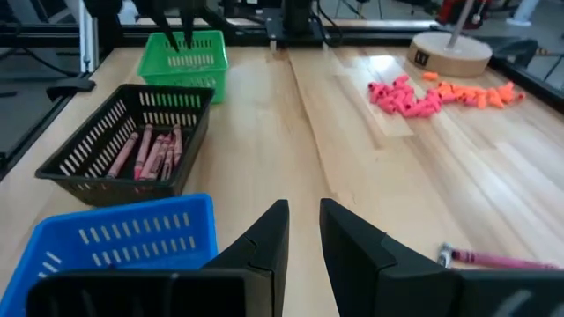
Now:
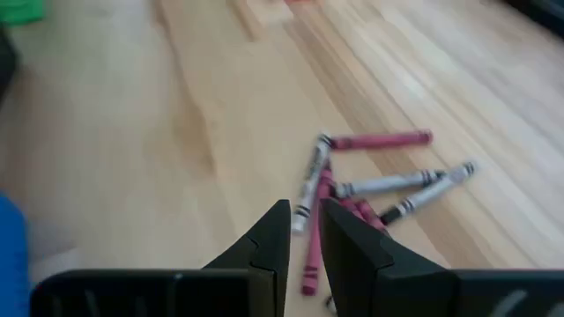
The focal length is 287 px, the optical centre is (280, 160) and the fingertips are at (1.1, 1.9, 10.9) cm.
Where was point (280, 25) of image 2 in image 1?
[401, 138]
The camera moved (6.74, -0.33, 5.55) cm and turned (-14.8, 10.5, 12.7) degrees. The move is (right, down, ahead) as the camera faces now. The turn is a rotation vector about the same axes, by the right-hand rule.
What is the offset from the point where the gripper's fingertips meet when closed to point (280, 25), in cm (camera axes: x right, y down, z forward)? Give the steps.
Same point in image 1: (401, 138)
Lens distortion: small
Without the rotation = (401, 138) rotated by (14.8, -10.5, -12.7) degrees = (333, 43)
Disparity in x = 333 − 280 = 53 px
Pixels from centre = 333 − 280 = 53 px
Depth = (focal length × move right − pixels from centre × move ahead) / disparity = (287 × 6.74 − 53 × 5.55) / 53 = (1934.38 − 294.15) / 53 = 1640.23 / 53 = 30.9 cm
Right of the camera ≈ 0.0 cm
Down from the camera ≈ -14.7 cm
Offset = (right, down, depth) − fingertips = (0.0, -14.7, 30.9) − (1.1, 1.9, 10.9) = (-1.1, -16.6, 20.0) cm
Between the fingers? no
